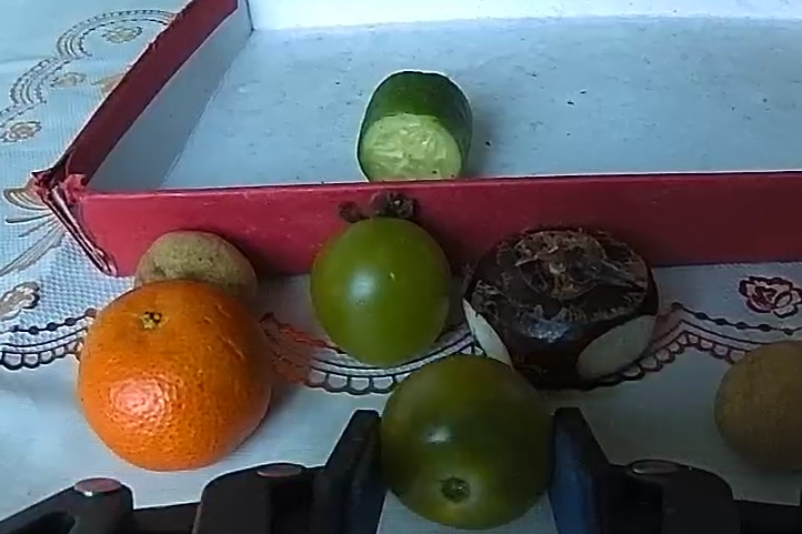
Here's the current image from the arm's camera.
With the origin at the dark half-peeled fruit at pixel column 563, row 306 and x increasing to the left in the image, is the green fruit at pixel column 378, row 281's x coordinate negative or positive?
positive

If you cut the photo in half but wanted to keep the dark half-peeled fruit at pixel column 563, row 306, which half would you throw away, right or left?
left

